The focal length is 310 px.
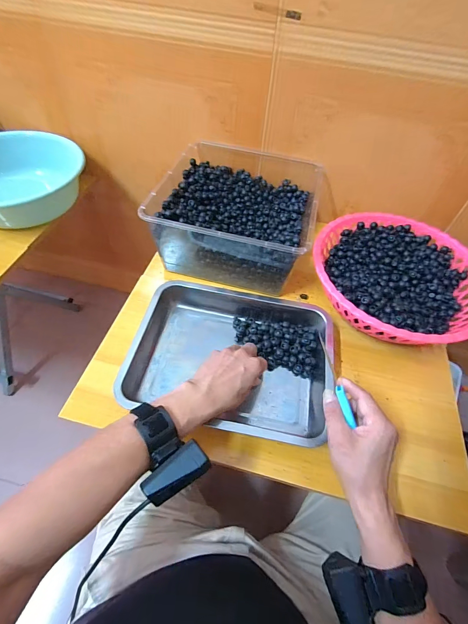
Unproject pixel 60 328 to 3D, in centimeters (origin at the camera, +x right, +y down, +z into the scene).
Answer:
(-66.5, 6.5, 119.3)

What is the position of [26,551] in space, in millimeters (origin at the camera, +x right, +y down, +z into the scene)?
(-164, 189, 246)

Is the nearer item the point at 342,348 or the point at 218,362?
the point at 218,362

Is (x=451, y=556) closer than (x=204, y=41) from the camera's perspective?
No

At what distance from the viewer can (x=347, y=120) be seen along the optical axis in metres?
0.625

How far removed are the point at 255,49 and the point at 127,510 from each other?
2.692ft

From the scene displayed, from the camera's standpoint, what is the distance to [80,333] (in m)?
1.219

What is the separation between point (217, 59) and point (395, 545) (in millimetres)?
787

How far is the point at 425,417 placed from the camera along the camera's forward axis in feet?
1.610

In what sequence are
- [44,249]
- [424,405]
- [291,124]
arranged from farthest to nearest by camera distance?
[44,249], [291,124], [424,405]

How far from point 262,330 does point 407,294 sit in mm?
269

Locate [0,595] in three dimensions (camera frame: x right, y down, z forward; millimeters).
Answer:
(-175, 213, 234)

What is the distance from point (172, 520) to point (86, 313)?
0.927 metres

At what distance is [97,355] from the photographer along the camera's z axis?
515mm

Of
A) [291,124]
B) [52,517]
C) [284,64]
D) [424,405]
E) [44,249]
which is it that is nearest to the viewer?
[52,517]

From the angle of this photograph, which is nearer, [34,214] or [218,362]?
[218,362]

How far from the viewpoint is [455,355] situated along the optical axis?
1085 millimetres

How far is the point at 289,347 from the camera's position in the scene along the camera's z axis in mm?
527

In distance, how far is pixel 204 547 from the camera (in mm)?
425

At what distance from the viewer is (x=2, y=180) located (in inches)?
29.36

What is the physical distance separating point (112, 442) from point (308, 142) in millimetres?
653

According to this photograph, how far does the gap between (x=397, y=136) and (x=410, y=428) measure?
556 mm

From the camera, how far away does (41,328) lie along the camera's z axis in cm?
116.9
